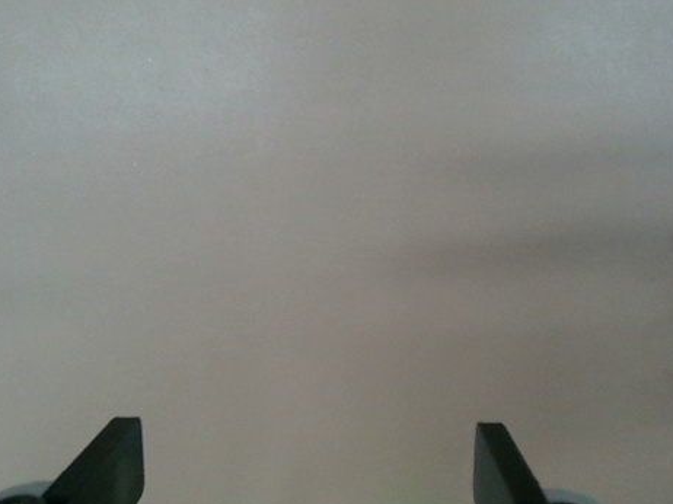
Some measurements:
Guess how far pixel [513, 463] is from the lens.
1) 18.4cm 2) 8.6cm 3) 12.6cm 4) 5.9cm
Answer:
3)
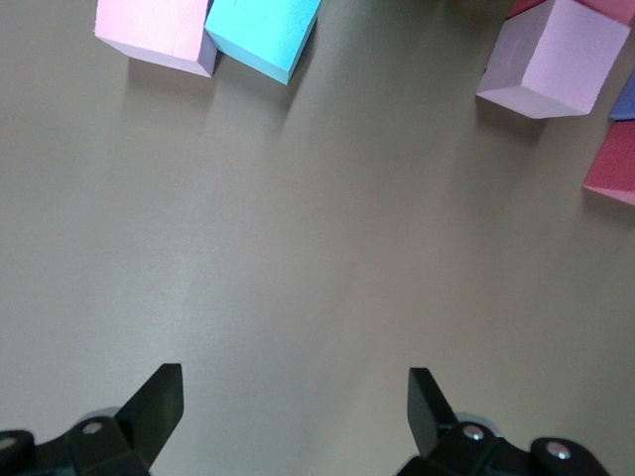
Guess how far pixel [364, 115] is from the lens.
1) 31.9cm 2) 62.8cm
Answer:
1)
